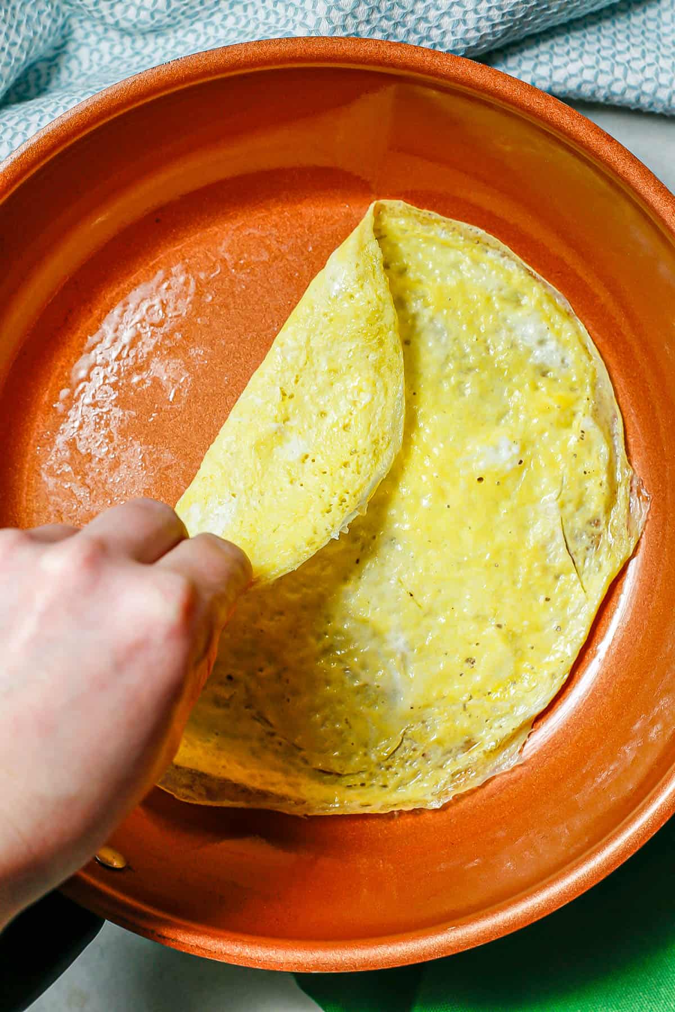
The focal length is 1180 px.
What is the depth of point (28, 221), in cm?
36.4
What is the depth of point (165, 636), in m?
0.249
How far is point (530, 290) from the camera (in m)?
0.350
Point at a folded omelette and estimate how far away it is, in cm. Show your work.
Position in the image: (429, 545)
Endpoints: (323, 813), (490, 236)
Apparent size = sqrt((490 - 323)^2 + (813 - 236)^2) = 601 px
Physical size: about 17.5 cm
Distance = focal length * physical size / apparent size = 1180 * 17.5 / 601 = 34.4 cm
